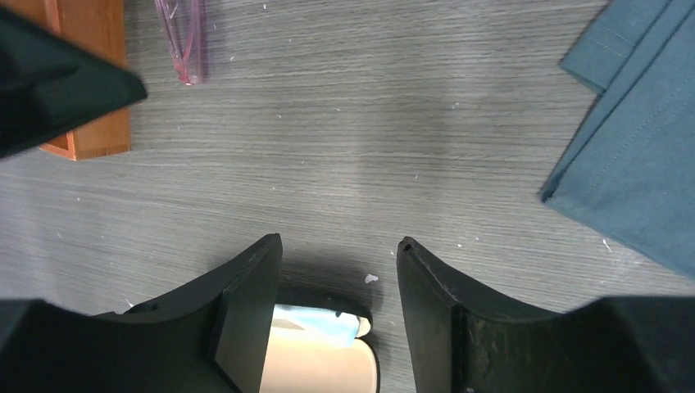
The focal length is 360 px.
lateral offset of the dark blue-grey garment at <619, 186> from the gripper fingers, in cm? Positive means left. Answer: -14.4
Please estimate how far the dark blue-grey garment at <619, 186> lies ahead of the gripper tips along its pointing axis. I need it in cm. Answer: 3.8
